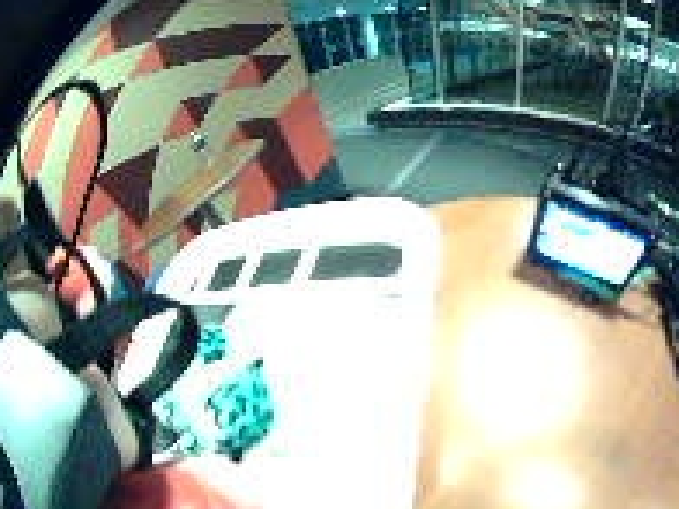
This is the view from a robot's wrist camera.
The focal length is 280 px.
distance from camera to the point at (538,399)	17 cm
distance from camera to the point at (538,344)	21 cm
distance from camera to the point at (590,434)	13 cm
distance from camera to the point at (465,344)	24 cm
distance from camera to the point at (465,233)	34 cm
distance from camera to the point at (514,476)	14 cm
